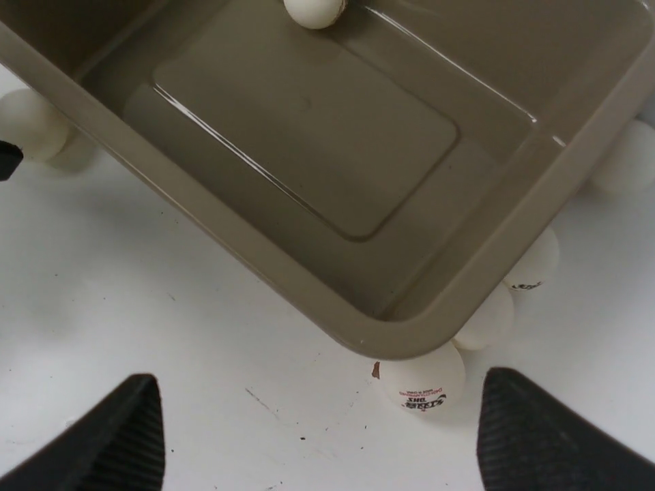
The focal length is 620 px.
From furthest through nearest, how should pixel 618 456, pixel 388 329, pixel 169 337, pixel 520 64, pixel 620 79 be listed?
1. pixel 520 64
2. pixel 169 337
3. pixel 620 79
4. pixel 388 329
5. pixel 618 456

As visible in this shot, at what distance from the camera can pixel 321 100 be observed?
1.244 feet

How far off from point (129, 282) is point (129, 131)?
102 mm

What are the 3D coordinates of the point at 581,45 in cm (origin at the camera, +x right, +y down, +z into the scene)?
(13.2, -10.4, 33.1)

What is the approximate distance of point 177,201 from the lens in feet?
0.831

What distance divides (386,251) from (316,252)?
1.54 inches

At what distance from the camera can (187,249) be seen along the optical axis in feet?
1.131

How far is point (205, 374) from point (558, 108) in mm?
248

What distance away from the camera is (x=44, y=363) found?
1.045 feet

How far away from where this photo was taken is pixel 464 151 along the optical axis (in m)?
0.370

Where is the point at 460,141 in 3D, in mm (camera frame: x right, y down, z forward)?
(78, -62, 372)

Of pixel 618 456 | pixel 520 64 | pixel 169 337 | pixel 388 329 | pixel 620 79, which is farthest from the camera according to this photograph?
pixel 520 64

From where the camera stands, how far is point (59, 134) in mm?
346

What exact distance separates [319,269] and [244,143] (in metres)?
0.091

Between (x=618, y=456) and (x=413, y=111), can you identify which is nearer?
(x=618, y=456)

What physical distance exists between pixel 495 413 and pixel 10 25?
328 mm

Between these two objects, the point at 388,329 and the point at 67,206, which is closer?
the point at 388,329

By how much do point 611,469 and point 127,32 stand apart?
391 mm

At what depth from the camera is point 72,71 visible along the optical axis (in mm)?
376

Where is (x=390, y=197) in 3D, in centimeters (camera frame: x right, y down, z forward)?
(3.6, -2.8, 35.8)

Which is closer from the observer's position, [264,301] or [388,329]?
[388,329]

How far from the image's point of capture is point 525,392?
0.342ft

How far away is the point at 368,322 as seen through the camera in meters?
0.238
